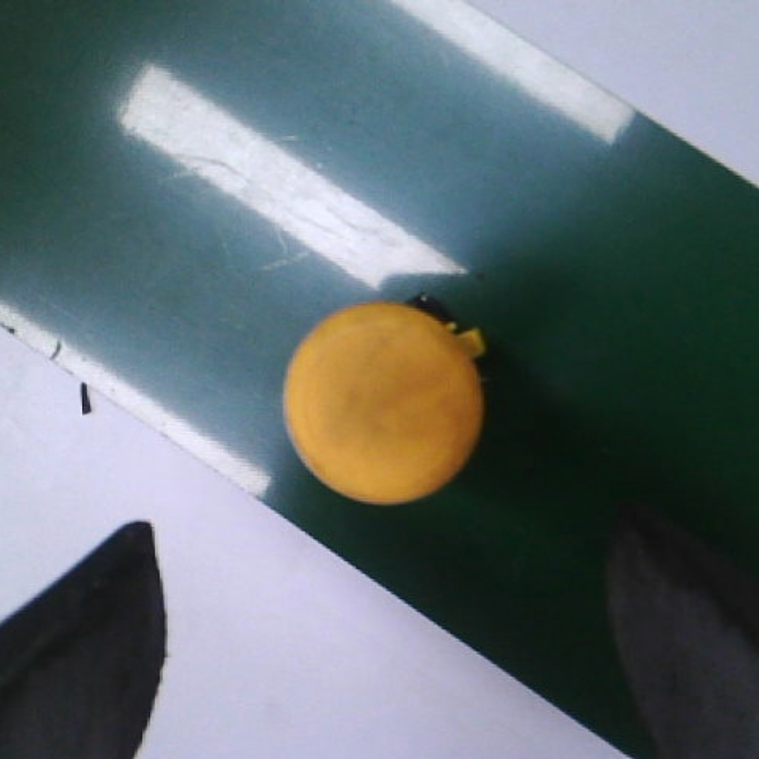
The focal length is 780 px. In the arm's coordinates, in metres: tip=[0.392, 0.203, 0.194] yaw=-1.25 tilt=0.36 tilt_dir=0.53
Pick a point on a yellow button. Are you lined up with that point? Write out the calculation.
Yellow button: pixel (385, 404)
Going straight down, the gripper lands at: (422, 474)
Offset right in the picture ≈ -0.005 m
Offset up in the picture ≈ 0.024 m
Picture right, in the arm's axes = (cos(yaw), sin(yaw)) = (cos(-1.25), sin(-1.25)) = (0.315, -0.949)
Picture up, in the arm's axes = (-sin(yaw), cos(yaw)) = (0.949, 0.315)
Move = offset right × picture right + offset up × picture up = -0.005 × (0.315, -0.949) + 0.024 × (0.949, 0.315) = (0.021, 0.012) m
New position = tip + move = (0.392, 0.203) + (0.021, 0.012) = (0.413, 0.215) m
Length of the move = √(0.021² + 0.012²) = 0.024 m
Lined up (within 0.02 m)? 0.024 ≥ 0.02, so no
